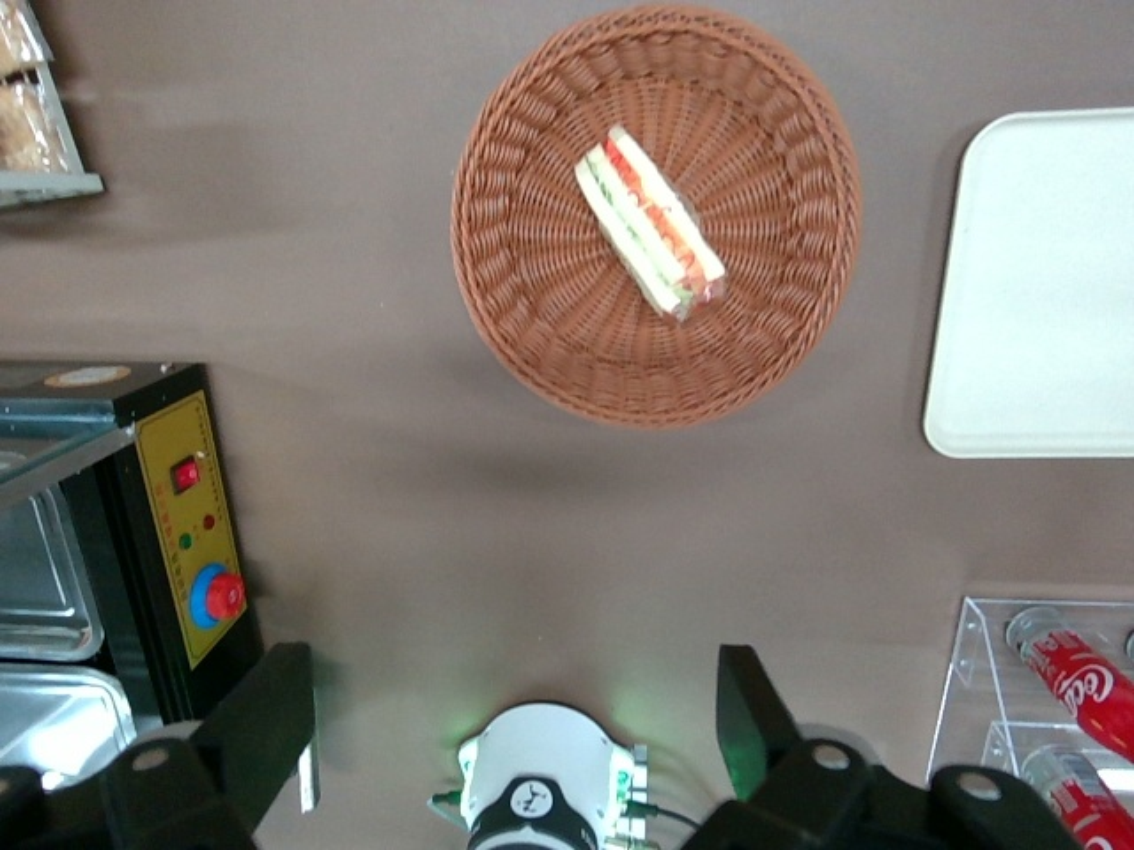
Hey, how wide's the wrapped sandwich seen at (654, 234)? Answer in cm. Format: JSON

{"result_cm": 5.4}

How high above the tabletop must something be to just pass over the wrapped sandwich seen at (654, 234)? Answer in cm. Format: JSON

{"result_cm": 12.9}

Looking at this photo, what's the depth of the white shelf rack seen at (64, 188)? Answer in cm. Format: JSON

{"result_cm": 53.6}

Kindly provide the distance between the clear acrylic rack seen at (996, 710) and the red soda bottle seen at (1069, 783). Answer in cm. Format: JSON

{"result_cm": 12.8}

